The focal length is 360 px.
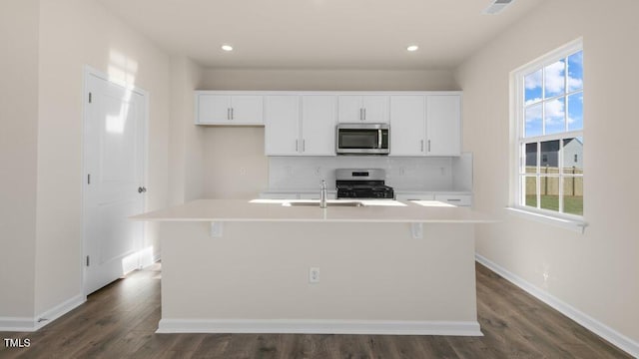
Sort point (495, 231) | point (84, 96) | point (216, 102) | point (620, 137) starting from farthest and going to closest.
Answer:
point (216, 102), point (495, 231), point (84, 96), point (620, 137)

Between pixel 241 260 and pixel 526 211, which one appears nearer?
pixel 241 260

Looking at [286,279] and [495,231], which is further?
[495,231]

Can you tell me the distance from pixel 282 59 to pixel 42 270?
3457 millimetres

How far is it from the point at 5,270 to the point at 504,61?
4706mm

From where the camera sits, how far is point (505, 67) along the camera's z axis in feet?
12.1

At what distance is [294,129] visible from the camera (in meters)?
4.89

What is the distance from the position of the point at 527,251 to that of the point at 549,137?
3.49 ft

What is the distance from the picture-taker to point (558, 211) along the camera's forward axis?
3010 millimetres

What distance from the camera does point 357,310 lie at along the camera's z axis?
97.0 inches

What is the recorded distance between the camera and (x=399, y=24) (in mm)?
3582

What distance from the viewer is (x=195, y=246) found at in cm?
247

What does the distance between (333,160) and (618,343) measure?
12.0 feet

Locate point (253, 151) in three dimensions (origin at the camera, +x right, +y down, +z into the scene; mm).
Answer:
(-974, -418, 5227)

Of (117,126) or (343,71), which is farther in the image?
(343,71)

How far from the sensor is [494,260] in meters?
3.93

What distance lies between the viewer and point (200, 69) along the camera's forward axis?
5082 mm

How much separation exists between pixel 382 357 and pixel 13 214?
2.68m

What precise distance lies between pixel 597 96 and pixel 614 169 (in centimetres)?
54

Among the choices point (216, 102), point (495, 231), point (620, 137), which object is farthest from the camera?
point (216, 102)

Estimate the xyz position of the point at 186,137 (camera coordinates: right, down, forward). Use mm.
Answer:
(-1726, -550, 4613)

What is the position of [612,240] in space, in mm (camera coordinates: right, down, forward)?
(1941, 407, 2359)

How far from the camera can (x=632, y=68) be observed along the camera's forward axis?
7.30 feet
